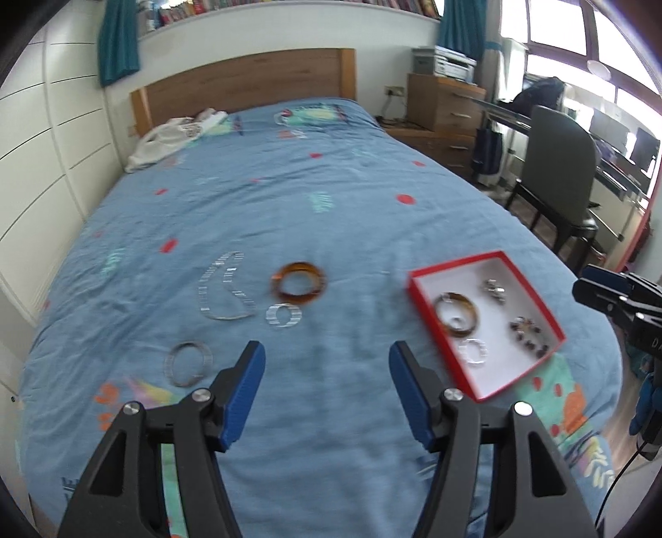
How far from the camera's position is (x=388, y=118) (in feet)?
5.520

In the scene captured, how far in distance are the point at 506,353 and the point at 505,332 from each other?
0.035 metres

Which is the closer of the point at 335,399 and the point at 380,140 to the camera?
the point at 335,399

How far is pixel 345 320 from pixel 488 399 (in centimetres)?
22.2

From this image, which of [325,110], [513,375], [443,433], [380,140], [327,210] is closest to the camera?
[443,433]

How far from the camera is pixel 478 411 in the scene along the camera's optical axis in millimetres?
62

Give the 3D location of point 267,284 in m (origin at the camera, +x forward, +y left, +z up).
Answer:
(0.385, 0.094, -0.009)

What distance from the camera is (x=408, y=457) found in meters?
0.216

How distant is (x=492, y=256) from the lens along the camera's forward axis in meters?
0.383

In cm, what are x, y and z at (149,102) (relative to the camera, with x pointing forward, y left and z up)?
(108.0, 121.0, 118.9)

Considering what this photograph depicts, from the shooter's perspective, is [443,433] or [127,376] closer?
[443,433]

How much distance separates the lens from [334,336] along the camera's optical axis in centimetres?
32.3

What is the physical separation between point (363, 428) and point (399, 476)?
7.2cm

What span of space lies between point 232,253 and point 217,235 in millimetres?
76

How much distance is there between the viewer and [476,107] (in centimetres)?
133.6

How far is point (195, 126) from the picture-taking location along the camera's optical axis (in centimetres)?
103.8

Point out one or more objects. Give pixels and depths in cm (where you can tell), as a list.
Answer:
- grey chair (559,173)
- brown bangle (473,314)
- silver ring (284,316)
- chain necklace (226,289)
- red-rimmed white box (476,264): 38.7 cm
- bead bracelet (528,331)

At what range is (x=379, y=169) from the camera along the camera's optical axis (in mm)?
715
